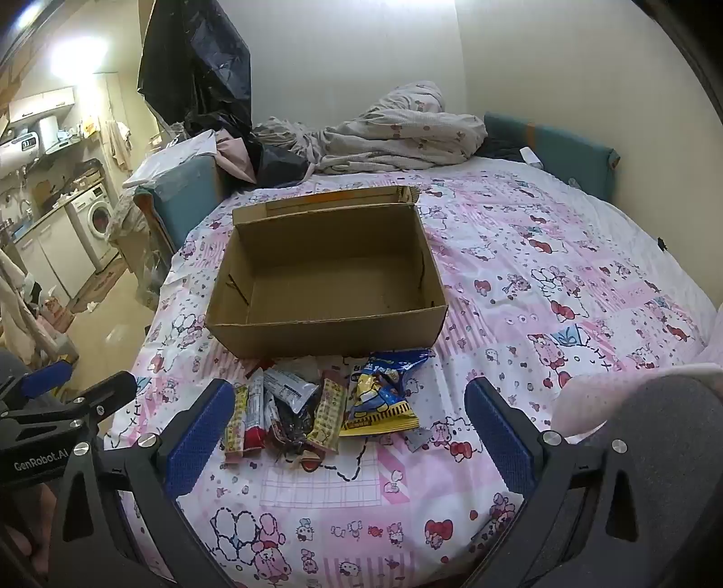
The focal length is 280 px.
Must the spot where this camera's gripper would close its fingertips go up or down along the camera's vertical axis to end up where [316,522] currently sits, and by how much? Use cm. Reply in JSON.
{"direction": "down", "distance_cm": 16.6}

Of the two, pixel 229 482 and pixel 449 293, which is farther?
pixel 449 293

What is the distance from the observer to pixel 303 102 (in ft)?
4.510

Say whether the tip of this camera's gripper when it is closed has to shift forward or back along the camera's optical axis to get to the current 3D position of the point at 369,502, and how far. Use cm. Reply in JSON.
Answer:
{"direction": "forward", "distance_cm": 7.8}

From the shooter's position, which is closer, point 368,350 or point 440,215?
point 368,350

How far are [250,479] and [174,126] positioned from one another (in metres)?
1.466

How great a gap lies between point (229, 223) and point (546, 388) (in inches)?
31.90

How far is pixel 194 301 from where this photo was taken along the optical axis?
0.488 m

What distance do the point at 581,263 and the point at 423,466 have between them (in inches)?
19.65

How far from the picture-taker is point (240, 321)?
0.391m

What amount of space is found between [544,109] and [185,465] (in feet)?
5.155

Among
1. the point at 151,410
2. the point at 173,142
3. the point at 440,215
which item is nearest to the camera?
the point at 151,410

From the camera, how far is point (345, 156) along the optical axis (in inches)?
40.67

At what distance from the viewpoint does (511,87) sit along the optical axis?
0.978 metres

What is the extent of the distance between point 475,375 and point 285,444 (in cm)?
23.1

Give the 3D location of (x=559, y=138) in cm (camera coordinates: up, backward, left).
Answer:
(67.7, -76.5, -87.2)

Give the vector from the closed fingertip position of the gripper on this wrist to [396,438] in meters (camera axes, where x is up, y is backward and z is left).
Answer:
(-0.106, -0.133, -0.047)

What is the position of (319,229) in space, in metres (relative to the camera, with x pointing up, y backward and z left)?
(0.109, -0.416, 0.047)

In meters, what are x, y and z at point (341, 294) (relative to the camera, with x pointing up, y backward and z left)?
(0.010, -0.425, 0.013)

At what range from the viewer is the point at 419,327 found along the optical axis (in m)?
0.313

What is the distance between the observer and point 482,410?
0.091 meters

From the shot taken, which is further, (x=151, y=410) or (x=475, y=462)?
(x=151, y=410)

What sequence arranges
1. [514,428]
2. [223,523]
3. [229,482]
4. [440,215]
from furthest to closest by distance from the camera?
1. [440,215]
2. [229,482]
3. [223,523]
4. [514,428]

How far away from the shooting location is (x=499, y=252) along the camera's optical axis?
471mm

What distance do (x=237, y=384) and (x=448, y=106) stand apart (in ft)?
6.371

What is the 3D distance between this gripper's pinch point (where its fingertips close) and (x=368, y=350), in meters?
0.233

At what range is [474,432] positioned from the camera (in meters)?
0.250
